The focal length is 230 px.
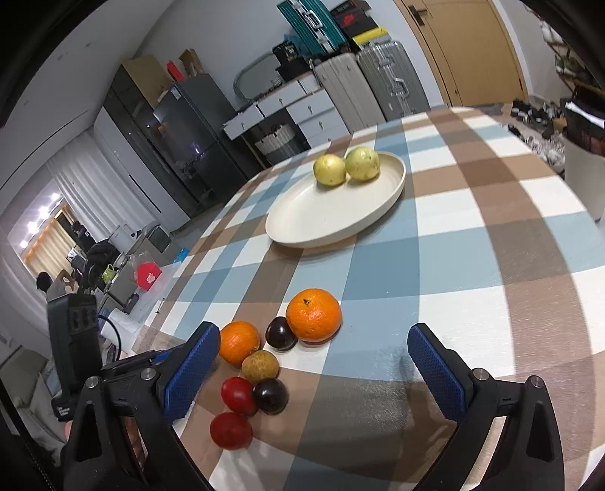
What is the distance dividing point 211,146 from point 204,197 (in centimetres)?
84.6

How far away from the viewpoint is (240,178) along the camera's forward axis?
2.172 metres

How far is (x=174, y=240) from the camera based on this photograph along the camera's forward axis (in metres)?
1.828

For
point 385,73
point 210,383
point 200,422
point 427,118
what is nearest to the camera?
point 200,422

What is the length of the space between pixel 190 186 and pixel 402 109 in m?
2.506

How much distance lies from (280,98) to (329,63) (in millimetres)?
488

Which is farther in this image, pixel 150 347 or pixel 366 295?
pixel 150 347

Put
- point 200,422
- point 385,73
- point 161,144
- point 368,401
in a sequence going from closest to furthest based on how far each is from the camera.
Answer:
point 368,401, point 200,422, point 385,73, point 161,144

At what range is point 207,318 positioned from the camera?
27.8 cm

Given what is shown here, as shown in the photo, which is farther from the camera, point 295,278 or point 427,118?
point 427,118

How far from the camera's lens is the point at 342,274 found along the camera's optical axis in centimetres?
21.5

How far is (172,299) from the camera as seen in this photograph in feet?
1.264

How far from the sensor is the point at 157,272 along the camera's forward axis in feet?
2.959

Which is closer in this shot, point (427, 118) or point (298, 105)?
point (427, 118)

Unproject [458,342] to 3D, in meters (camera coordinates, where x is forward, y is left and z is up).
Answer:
(0.119, -0.090, -0.051)

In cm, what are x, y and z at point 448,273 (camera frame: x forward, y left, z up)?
(15.6, -10.2, -0.9)

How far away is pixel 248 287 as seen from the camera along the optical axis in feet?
0.912

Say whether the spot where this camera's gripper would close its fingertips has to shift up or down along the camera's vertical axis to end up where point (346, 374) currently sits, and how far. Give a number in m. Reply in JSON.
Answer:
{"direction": "down", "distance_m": 0.040}

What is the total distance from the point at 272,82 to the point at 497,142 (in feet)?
6.914

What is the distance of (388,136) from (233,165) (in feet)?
6.692

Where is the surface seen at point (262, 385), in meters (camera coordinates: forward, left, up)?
(0.141, 0.035, -0.085)

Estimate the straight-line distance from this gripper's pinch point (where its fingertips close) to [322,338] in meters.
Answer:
0.036

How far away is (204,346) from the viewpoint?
91mm

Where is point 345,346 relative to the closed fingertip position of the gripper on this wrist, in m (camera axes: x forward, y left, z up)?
(0.032, -0.022, -0.026)

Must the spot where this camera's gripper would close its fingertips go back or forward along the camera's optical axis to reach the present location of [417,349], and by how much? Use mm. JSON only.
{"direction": "back", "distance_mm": 30}

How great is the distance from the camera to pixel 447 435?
0.084 meters

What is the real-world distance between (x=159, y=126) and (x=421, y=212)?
2918 millimetres
